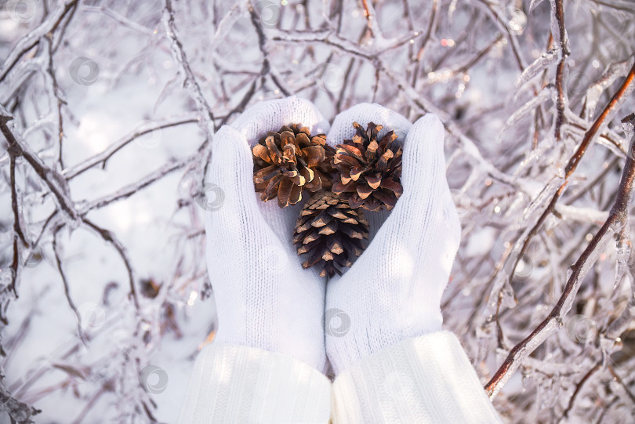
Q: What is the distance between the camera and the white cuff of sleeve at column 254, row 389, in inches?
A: 12.4 inches.
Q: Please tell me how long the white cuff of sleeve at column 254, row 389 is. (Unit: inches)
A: It comes to about 3.6 inches.
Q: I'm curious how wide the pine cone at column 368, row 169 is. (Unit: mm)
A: It measures about 44 millimetres.
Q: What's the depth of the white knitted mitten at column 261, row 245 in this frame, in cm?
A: Close to 35.3 centimetres.
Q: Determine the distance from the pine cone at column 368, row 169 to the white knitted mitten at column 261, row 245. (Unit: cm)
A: Roughly 9.5 centimetres in a straight line.
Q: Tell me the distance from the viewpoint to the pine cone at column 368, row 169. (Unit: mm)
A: Roughly 337 millimetres.
